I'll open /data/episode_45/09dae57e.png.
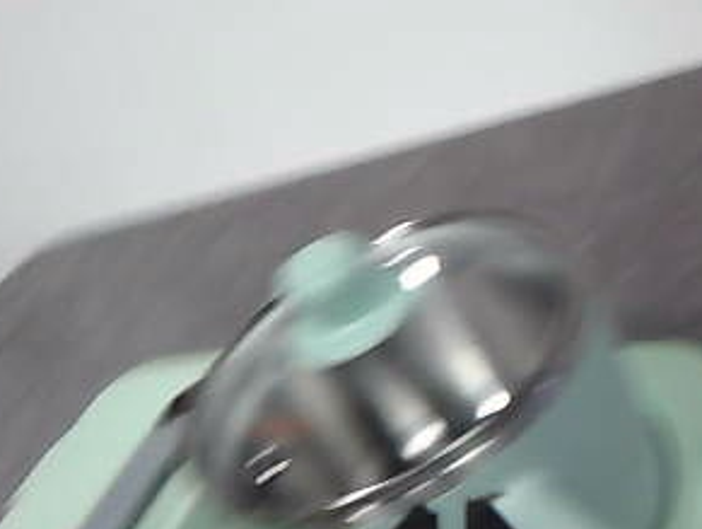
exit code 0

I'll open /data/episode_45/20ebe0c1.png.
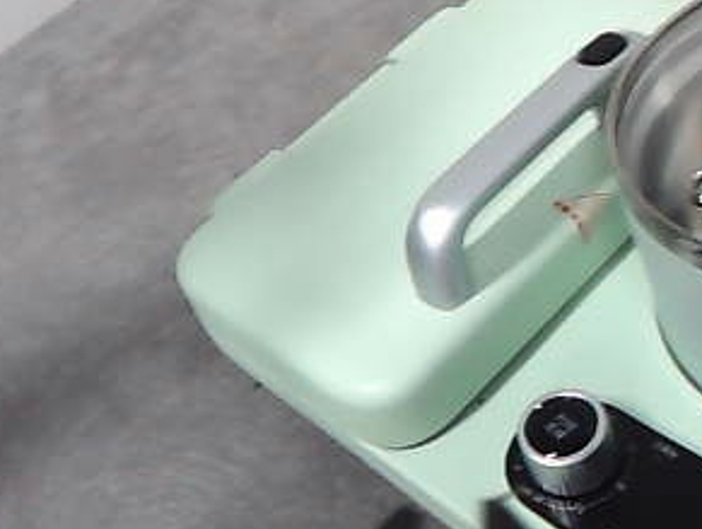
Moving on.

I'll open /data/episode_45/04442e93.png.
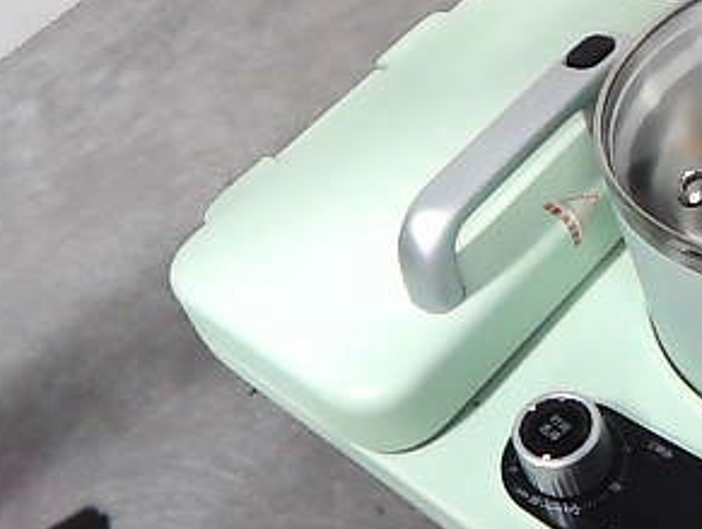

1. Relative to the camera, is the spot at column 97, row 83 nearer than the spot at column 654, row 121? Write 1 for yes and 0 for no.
0
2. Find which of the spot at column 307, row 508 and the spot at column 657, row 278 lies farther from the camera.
The spot at column 307, row 508 is further.
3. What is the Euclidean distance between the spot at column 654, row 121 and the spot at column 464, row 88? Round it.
That's roughly 15 cm.
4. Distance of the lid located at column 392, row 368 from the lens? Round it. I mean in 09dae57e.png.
It's roughly 40 cm from the lens.
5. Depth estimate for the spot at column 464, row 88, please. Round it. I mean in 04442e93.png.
Depth: 51 cm.
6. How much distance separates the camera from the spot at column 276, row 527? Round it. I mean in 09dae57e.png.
Depth: 35 cm.
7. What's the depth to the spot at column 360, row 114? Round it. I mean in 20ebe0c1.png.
Its depth is about 53 cm.
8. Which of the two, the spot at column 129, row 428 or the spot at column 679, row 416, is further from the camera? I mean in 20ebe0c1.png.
I think the spot at column 129, row 428.
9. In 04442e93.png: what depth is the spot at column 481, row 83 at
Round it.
I'd say 51 cm.
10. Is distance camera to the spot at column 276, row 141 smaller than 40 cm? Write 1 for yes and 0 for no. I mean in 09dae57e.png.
0
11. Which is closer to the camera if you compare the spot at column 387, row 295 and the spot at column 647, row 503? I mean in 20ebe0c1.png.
Closer: the spot at column 647, row 503
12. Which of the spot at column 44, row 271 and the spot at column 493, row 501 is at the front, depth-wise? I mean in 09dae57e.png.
The spot at column 493, row 501, it seems.
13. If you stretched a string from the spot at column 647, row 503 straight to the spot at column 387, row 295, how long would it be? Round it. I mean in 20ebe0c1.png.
I'd say 13 cm.
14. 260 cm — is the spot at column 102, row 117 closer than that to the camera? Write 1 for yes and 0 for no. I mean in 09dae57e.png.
1
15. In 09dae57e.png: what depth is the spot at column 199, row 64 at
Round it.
It's about 96 cm away.
